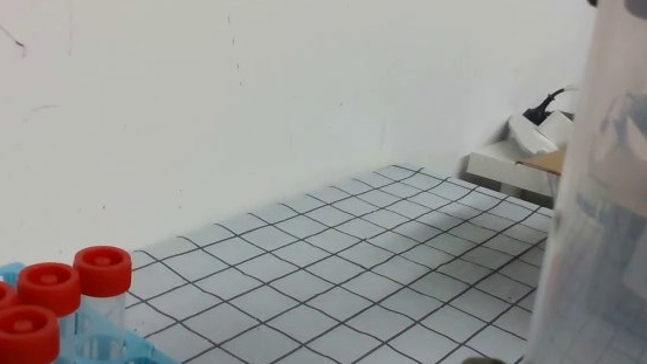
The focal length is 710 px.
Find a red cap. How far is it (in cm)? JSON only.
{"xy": [105, 267], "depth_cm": 37.6}
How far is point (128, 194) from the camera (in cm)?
58.9
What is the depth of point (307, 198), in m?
0.855
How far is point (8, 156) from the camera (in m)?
0.489
